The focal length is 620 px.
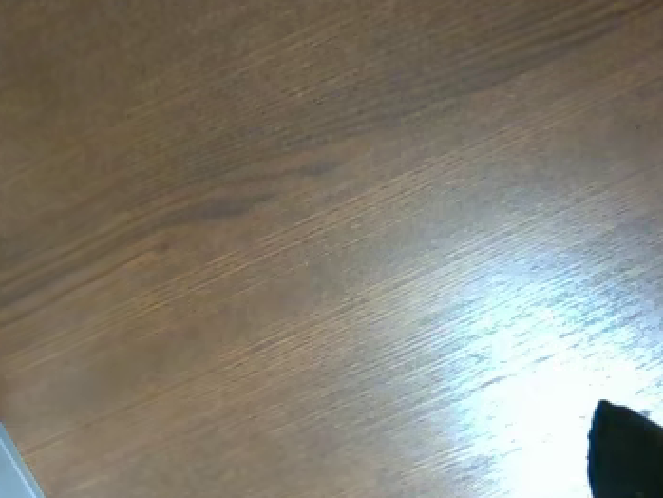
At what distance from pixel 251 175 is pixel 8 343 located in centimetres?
16.1

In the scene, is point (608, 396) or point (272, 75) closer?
point (272, 75)

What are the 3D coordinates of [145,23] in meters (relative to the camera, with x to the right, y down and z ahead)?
(-0.095, -0.116, 0.302)

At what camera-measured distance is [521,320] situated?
14.44 inches

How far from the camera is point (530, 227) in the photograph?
35.8 cm

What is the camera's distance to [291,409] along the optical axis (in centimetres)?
35.2

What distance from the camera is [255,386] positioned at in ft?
1.14

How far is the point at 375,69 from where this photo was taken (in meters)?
0.33

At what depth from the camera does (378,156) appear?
336mm

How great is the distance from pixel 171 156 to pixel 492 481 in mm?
264

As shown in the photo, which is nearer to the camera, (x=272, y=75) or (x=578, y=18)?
(x=272, y=75)

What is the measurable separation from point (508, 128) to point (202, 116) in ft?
0.54

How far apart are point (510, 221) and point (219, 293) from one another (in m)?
0.16

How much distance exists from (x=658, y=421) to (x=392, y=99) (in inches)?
9.69

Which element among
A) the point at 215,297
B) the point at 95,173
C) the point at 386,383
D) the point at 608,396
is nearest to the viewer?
the point at 95,173

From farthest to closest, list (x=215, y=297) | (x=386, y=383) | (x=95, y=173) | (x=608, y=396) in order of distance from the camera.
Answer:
(x=608, y=396) > (x=386, y=383) > (x=215, y=297) > (x=95, y=173)

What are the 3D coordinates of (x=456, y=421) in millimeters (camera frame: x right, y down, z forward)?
(70, 98, 371)

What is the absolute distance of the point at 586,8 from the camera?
342 millimetres

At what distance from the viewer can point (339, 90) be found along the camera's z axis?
0.33 meters

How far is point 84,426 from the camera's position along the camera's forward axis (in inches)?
13.08

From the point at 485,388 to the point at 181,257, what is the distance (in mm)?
188

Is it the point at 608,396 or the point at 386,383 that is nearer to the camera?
the point at 386,383

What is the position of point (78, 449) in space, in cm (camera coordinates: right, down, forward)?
(-14.2, 11.3, 33.4)
